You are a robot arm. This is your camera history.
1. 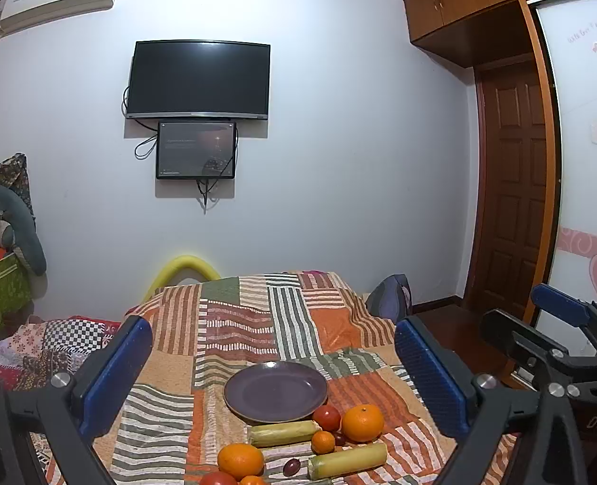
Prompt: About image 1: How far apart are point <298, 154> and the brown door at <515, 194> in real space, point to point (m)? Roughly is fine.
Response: 1.62m

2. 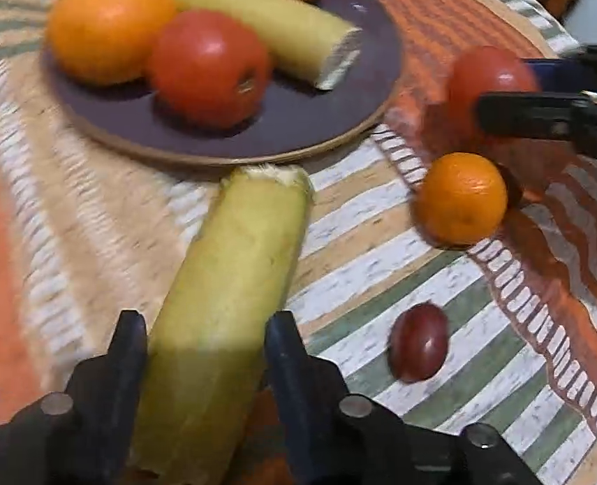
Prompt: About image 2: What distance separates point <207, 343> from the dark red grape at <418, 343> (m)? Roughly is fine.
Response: 0.07m

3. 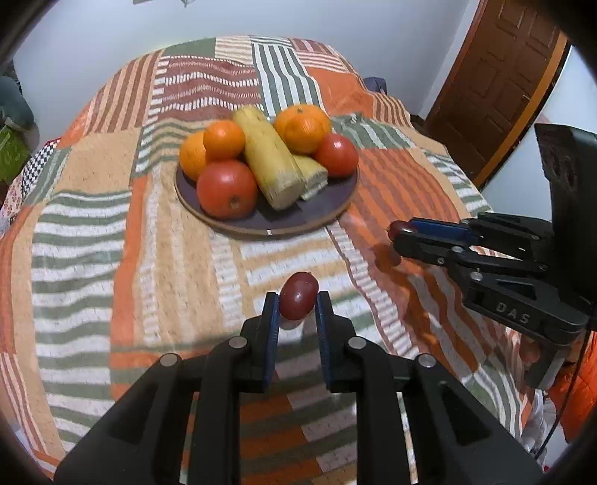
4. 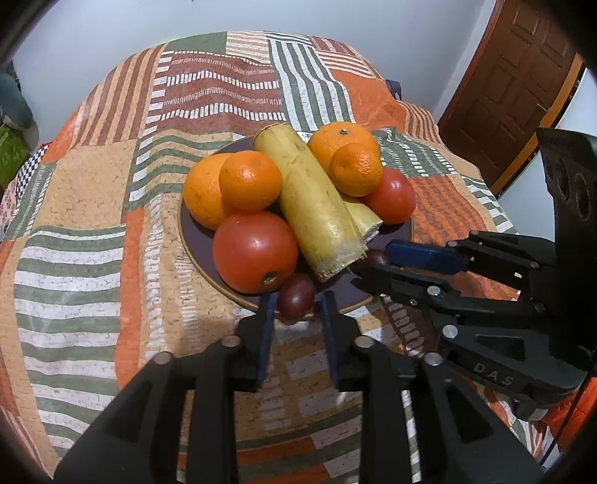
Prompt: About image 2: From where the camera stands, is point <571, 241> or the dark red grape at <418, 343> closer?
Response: the dark red grape at <418, 343>

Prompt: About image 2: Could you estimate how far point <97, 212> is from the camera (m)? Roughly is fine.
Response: 0.15m

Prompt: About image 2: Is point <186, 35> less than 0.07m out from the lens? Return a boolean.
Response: false

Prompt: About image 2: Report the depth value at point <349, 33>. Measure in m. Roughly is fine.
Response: 0.18m

